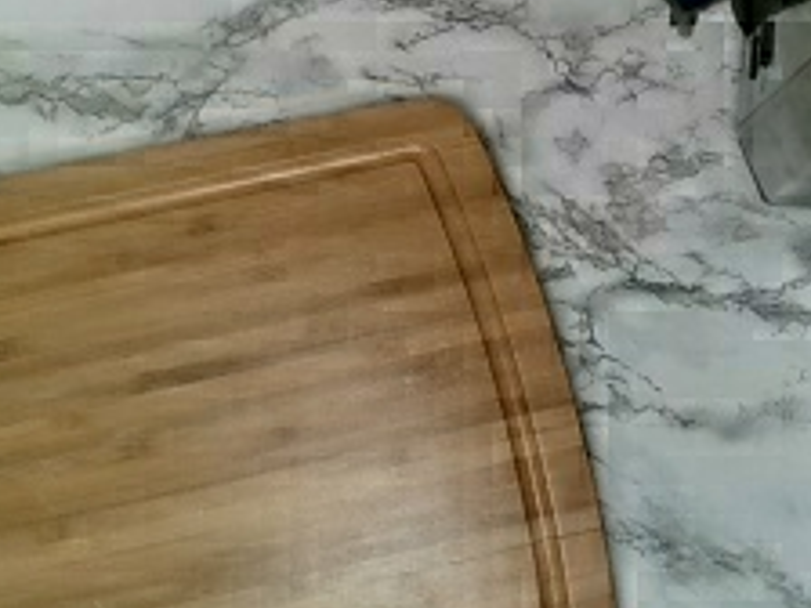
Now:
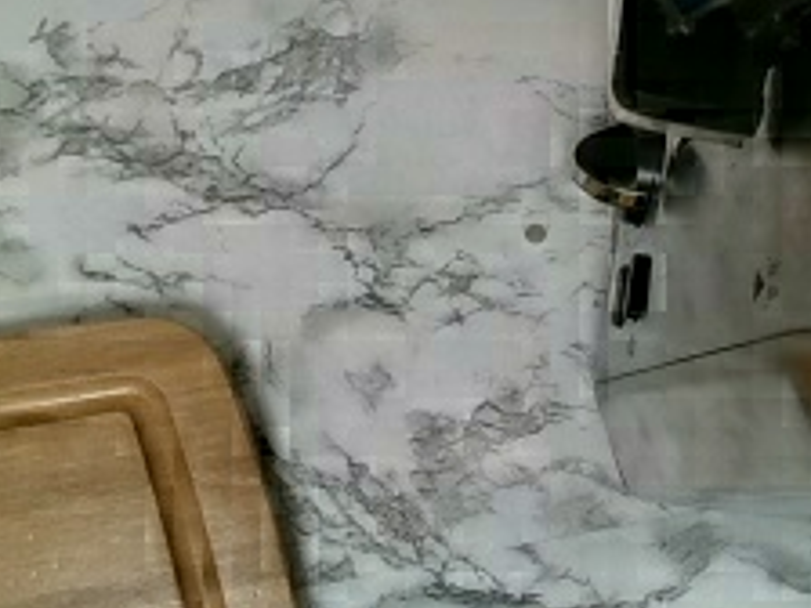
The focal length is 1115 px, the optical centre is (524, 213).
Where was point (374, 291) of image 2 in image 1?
[570, 79]
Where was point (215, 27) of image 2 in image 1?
out of view
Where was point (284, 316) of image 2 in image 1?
[508, 100]
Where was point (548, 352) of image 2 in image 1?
[700, 117]
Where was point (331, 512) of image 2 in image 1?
[553, 233]
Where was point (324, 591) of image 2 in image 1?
[554, 285]
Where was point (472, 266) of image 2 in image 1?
[639, 57]
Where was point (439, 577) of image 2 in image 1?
[632, 275]
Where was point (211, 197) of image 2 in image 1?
[449, 19]
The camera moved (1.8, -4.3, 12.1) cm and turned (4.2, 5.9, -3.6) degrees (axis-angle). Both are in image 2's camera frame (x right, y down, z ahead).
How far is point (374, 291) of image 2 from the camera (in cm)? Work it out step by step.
In image 1: (570, 79)
Lens distortion: small
With the camera's turn undone = (570, 79) rotated by (-4.2, -5.9, 3.6) degrees = (461, 161)
Parallax in y = 161 - 291 = -130 px
Pixels from centre = 161 - 213 = -52 px
Depth = (focal length · move down - pixels from centre · move ahead) / parallax = (1115 · (-4.3) - (-52) · 12.1) / (-130) = (-4794.5 - (-629.2)) / (-130) = -4165.3 / (-130) = 32.0 cm
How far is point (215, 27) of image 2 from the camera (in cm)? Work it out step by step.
In image 1: out of view, so can't triangulate
Depth ≈ 32.7 cm
